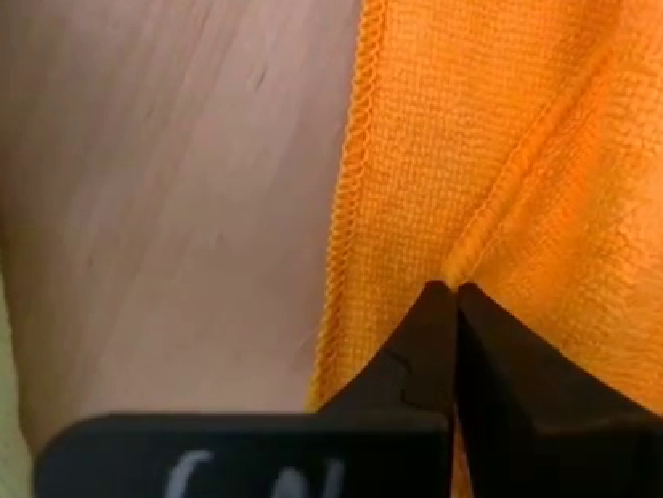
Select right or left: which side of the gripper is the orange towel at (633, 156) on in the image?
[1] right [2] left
[1]
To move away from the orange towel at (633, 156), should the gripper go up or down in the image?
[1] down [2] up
[1]
